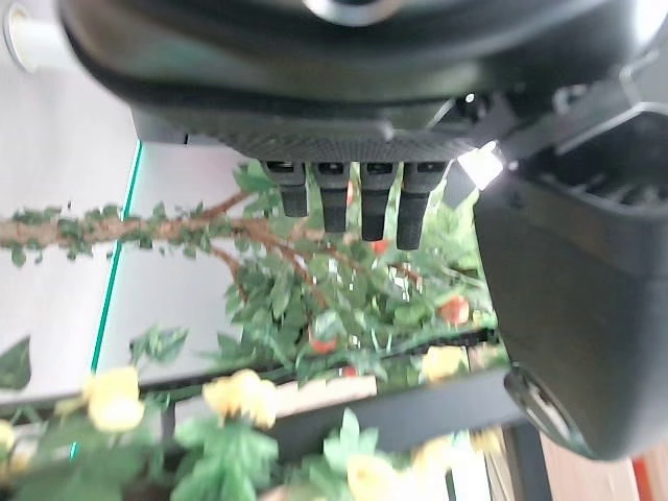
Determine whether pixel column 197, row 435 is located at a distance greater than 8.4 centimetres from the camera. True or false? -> true
